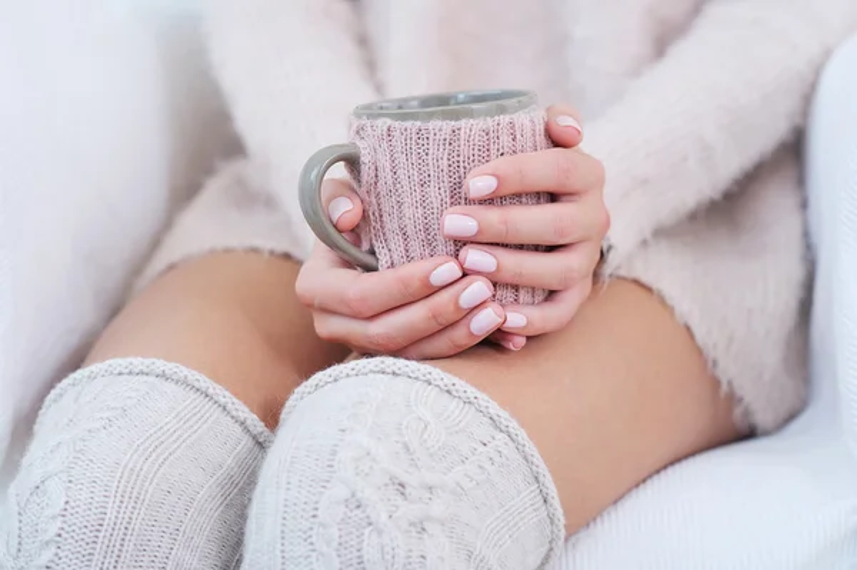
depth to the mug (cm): 55.9
